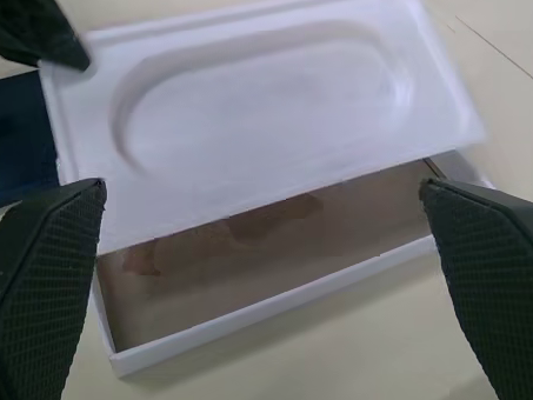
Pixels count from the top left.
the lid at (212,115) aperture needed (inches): 3.0
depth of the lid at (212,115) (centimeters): 17.5
